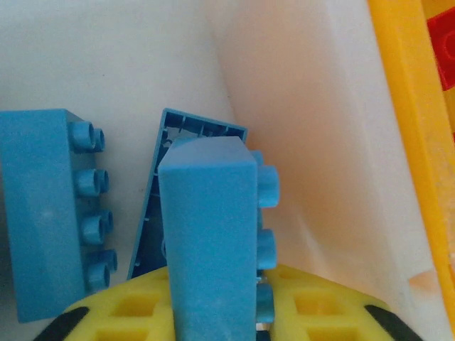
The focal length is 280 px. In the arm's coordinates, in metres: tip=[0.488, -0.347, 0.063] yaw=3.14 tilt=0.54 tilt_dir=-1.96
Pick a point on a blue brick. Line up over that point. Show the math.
Blue brick: pixel (206, 234)
Where the gripper would land: (225, 276)
Gap right in the image ≈ -0.012 m
Gap up in the image ≈ 0.021 m
Image right, in the arm's axes = (cos(yaw), sin(yaw)) = (cos(3.14), sin(3.14)) = (-1.000, 0.002)
Image up, in the arm's axes = (-sin(yaw), cos(yaw)) = (-0.002, -1.000)
Move = gap right × image right + gap up × image up = -0.012 × (-1.000, 0.002) + 0.021 × (-0.002, -1.000) = (0.012, -0.021) m
New position = tip + move = (0.488, -0.347) + (0.012, -0.021) = (0.500, -0.368) m
Length of the move = √(0.012² + (-0.021)²) = 0.024 m
Already lined up (within 0.02 m)? 0.024 ≥ 0.02, so no
